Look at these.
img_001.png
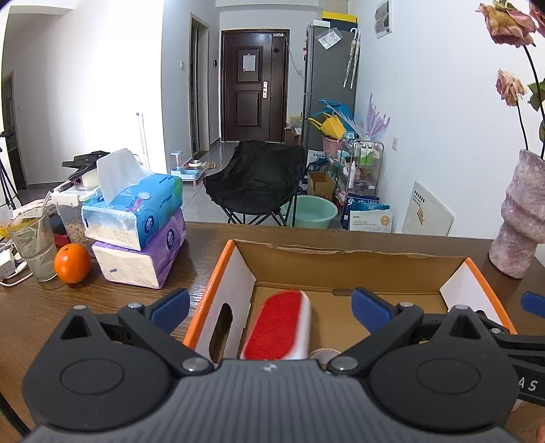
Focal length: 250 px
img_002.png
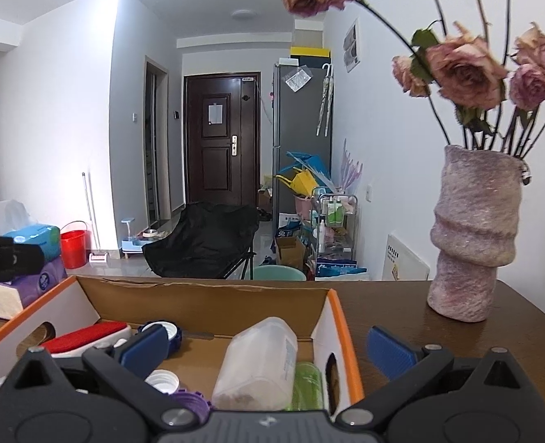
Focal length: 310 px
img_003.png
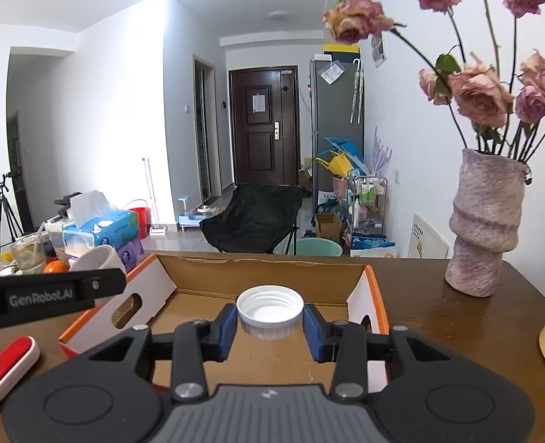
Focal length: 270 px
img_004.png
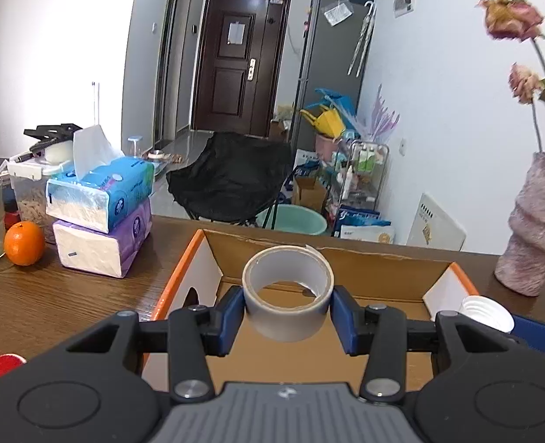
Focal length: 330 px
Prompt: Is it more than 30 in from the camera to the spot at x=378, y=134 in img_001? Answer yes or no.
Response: yes

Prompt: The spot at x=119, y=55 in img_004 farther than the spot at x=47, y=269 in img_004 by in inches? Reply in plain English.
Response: My estimate is 70.9 in.

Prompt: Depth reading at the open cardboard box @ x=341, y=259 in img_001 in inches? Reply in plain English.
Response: Somewhere near 12.0 in.

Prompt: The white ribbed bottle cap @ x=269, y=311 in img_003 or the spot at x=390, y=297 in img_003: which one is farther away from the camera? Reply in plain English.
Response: That's the spot at x=390, y=297 in img_003.

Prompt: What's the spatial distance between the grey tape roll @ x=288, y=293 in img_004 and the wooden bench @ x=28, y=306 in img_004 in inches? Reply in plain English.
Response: Best guess: 13.0 in.

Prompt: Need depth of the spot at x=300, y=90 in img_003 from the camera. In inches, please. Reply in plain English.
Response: 166.7 in, roughly.

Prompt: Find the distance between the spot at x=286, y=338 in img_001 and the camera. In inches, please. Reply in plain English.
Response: I'd say 8.2 in.

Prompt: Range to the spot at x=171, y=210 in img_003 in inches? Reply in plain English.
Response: Roughly 110.0 in from the viewpoint.

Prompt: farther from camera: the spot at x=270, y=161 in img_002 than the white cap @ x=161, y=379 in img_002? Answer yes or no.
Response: yes

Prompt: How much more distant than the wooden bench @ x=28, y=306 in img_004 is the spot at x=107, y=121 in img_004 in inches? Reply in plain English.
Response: 82.8 in farther.

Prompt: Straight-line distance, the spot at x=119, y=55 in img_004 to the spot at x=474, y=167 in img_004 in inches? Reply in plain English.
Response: The distance is about 100.8 in.

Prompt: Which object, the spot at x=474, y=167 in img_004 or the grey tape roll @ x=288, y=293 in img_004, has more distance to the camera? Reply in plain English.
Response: The spot at x=474, y=167 in img_004 is farther.

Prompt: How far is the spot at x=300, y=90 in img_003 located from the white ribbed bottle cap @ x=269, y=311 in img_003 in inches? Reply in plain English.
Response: My estimate is 185.3 in.

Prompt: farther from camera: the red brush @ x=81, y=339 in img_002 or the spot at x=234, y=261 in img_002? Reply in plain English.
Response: The spot at x=234, y=261 in img_002 sits farther back.

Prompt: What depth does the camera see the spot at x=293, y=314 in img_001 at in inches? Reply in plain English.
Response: It's roughly 9.5 in from the lens.

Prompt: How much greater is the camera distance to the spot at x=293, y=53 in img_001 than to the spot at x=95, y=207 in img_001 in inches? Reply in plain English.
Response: About 131.7 in further away.

